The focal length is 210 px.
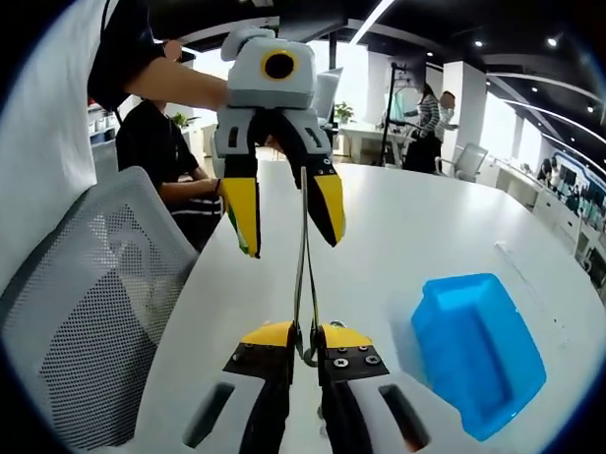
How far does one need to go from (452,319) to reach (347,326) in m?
0.129

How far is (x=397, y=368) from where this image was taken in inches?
5.72

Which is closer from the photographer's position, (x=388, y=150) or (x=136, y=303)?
(x=136, y=303)

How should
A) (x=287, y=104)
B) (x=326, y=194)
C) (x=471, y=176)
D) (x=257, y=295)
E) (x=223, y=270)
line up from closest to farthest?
(x=326, y=194)
(x=287, y=104)
(x=257, y=295)
(x=223, y=270)
(x=471, y=176)

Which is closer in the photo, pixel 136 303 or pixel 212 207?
pixel 136 303

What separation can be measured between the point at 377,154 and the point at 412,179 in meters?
2.159

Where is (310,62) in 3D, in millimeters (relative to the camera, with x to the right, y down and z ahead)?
(5, -131, 128)

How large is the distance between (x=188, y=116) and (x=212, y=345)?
493.9 centimetres

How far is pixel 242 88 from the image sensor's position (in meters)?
0.134

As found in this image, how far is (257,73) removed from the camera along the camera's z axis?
0.127 meters

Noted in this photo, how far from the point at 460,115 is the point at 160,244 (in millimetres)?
4475

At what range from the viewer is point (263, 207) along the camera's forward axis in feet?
1.299

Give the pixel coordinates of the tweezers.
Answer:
(307, 247)

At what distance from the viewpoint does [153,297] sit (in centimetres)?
19.9

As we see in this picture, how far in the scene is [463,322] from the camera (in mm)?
174

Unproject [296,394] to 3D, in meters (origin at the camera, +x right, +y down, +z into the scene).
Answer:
(-0.006, 0.138, 0.131)

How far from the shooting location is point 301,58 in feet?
0.403

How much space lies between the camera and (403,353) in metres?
0.159
